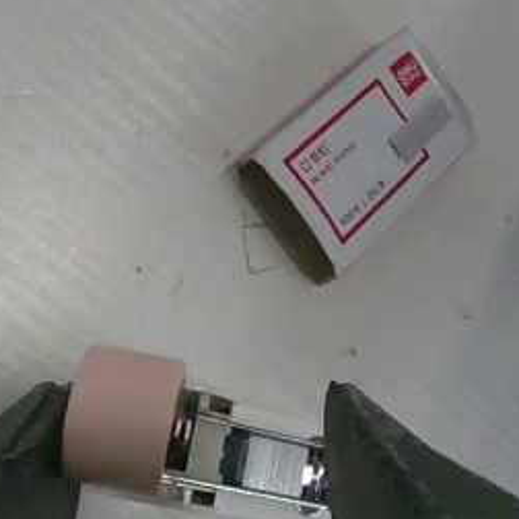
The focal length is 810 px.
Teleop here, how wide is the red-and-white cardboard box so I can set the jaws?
3.7 cm

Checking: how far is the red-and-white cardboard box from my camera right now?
20.7 cm

